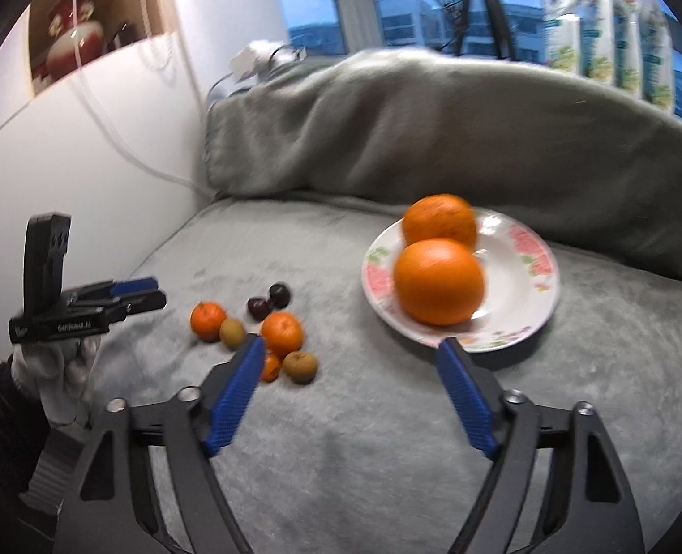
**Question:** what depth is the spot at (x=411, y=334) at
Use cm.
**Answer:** 18.7

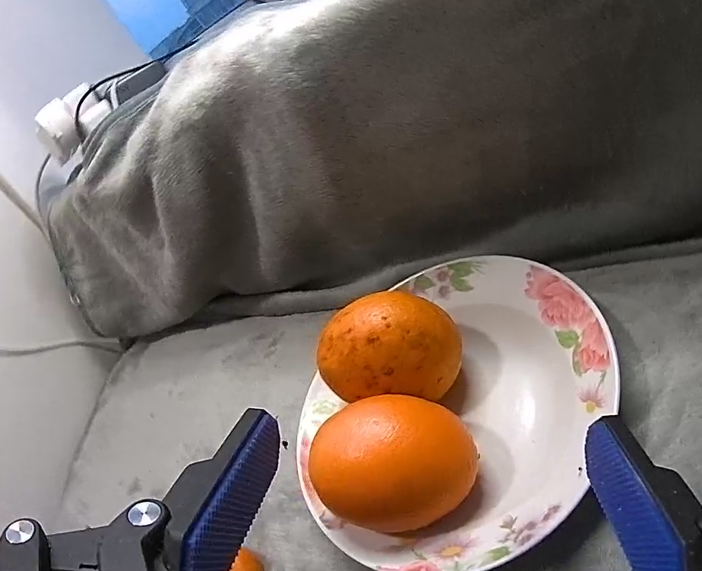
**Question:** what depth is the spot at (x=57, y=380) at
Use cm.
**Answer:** 50.7

